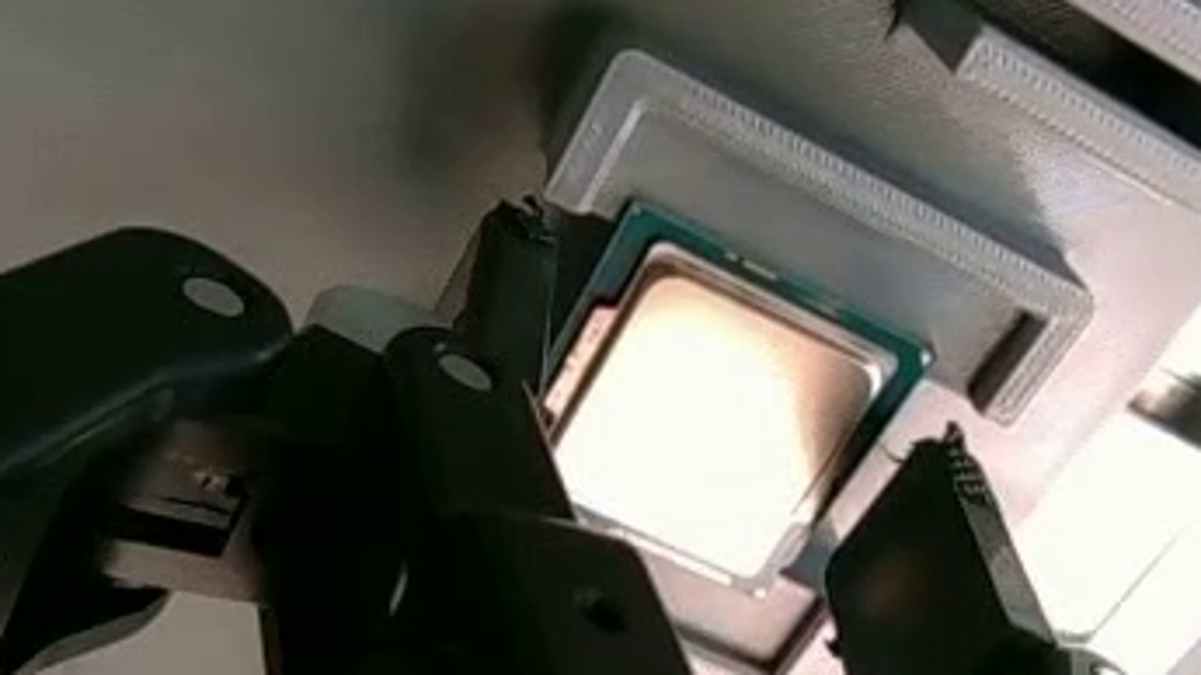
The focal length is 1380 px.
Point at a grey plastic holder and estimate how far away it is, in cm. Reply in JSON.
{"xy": [656, 133], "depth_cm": 13.8}
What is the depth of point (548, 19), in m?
0.143
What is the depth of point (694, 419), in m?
0.151
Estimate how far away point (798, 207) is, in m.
0.143
